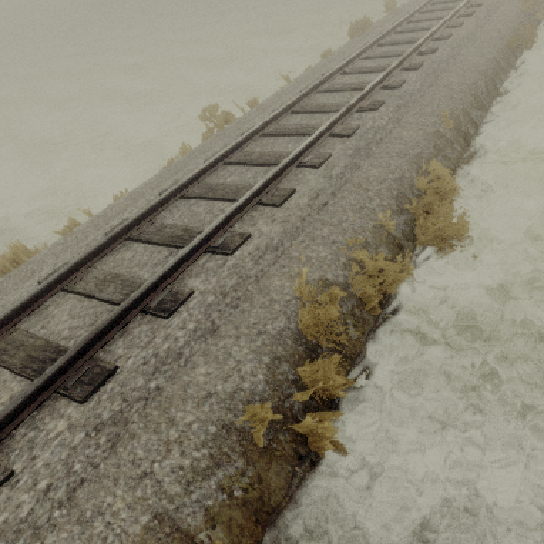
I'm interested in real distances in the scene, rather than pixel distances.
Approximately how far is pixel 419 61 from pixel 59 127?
551 inches

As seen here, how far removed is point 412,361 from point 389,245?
1.89 metres

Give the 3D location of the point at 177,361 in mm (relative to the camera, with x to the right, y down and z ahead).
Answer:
(-1045, 994, 4862)

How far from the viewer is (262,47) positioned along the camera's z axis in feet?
85.5

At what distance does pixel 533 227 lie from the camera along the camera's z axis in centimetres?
774

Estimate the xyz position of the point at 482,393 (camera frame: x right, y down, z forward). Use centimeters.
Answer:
(228, 135, 494)

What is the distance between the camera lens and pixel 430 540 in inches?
143

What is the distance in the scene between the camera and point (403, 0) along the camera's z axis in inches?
1165

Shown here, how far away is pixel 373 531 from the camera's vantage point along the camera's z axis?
3.75 meters

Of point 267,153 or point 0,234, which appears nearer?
point 267,153

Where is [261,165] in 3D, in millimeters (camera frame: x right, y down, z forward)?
(-222, -1882, 8811)

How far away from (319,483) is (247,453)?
2.65 ft

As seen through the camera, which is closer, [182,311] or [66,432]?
[66,432]

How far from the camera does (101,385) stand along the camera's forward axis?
4.55m

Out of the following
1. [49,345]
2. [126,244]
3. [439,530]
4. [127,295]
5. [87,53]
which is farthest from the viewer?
[87,53]

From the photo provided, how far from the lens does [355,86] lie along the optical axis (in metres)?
11.8

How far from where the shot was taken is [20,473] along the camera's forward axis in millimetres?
3770

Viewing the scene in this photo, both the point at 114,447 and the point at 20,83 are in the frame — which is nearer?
the point at 114,447

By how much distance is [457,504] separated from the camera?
389 cm

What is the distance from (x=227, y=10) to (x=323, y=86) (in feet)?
114

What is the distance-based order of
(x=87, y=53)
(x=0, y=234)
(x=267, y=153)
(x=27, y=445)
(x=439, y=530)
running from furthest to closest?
(x=87, y=53) > (x=0, y=234) > (x=267, y=153) > (x=27, y=445) > (x=439, y=530)
